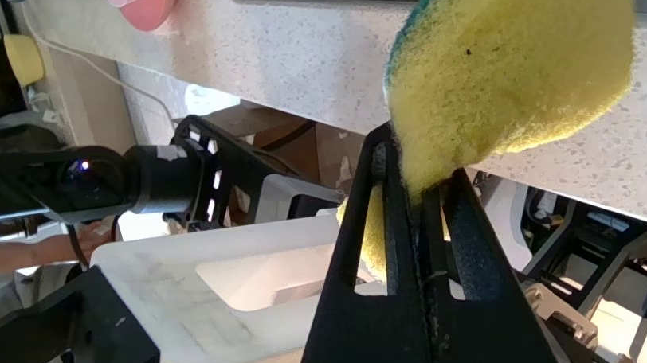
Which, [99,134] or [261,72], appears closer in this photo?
[261,72]

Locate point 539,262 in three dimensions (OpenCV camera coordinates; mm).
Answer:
(395, 147, 916)

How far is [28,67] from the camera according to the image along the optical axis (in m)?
1.201

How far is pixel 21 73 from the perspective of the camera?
121.3cm

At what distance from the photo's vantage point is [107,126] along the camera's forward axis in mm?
1324

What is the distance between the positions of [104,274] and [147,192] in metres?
0.318

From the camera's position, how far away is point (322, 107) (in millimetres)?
440

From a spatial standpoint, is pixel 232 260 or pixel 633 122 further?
pixel 232 260

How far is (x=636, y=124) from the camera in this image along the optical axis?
0.245 m

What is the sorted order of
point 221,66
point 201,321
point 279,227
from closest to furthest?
point 201,321, point 279,227, point 221,66

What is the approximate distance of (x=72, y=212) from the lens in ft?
1.880

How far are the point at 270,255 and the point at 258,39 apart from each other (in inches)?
8.11

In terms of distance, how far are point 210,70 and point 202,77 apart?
24 mm

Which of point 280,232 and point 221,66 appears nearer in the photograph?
point 280,232

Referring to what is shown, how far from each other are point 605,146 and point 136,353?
0.872ft

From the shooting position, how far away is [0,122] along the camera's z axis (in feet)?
4.168

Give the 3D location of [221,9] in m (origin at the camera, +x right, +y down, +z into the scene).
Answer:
(-0.101, -0.173, 0.513)

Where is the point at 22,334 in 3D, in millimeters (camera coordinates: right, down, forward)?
(-170, 87, 305)

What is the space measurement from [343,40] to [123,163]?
0.343 metres

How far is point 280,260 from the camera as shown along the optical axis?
0.412 metres

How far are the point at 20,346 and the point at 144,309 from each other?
78 millimetres

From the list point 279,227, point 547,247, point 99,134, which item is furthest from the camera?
point 99,134

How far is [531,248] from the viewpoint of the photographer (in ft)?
3.551
